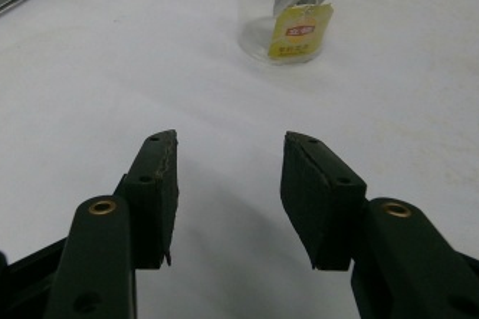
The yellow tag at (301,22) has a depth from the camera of 15 centimetres.
